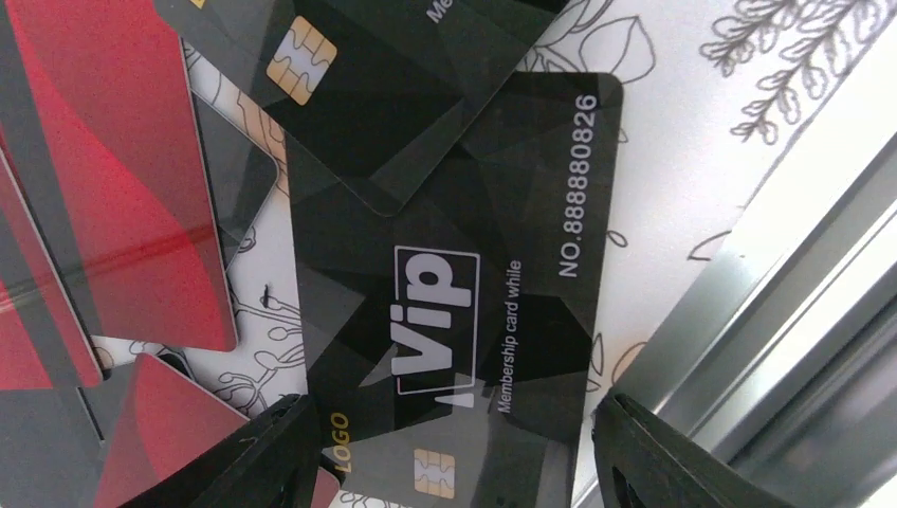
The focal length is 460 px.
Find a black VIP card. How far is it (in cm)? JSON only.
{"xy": [450, 288], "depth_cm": 7.9}
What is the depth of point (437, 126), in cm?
7.0
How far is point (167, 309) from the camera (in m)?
0.10
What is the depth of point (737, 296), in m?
0.08
